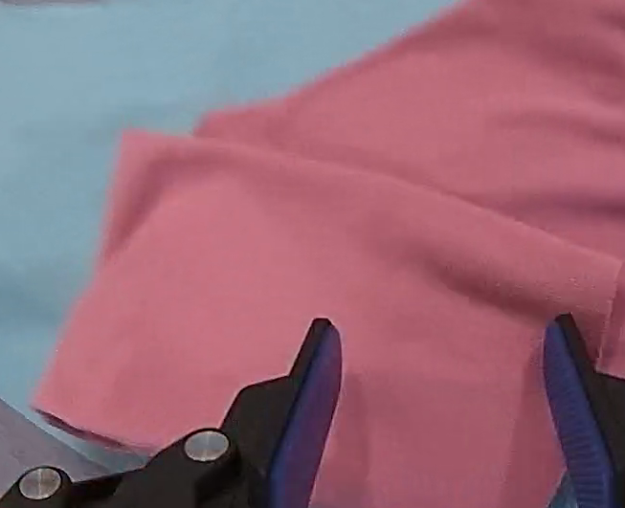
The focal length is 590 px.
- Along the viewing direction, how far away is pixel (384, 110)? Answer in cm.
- 16.9 centimetres.
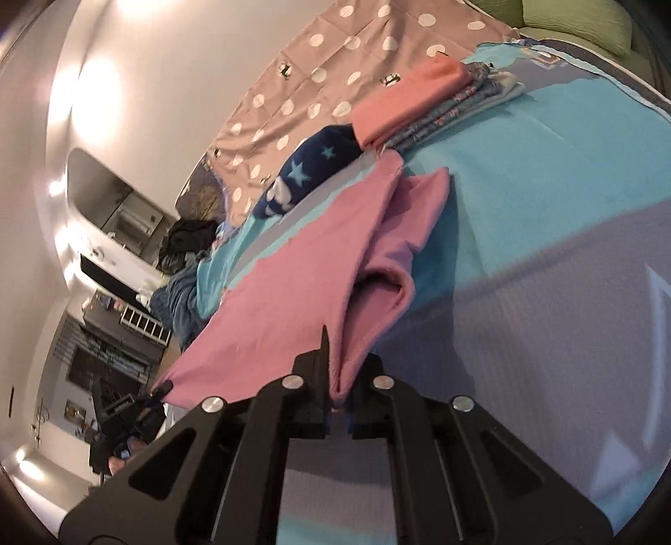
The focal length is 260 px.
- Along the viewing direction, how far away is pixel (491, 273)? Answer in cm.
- 15.0 centimetres.
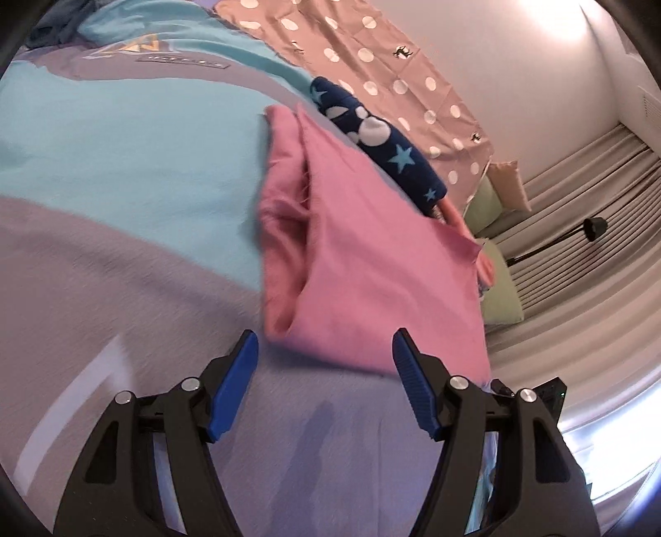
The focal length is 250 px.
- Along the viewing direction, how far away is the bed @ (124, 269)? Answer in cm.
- 8.5 centimetres.
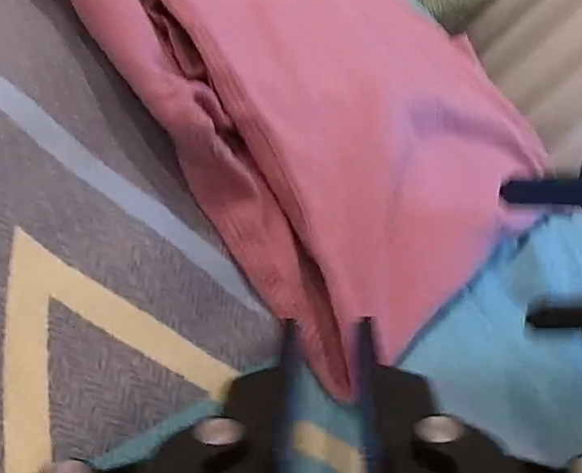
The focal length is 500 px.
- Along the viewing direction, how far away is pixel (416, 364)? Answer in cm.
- 15.5 centimetres.
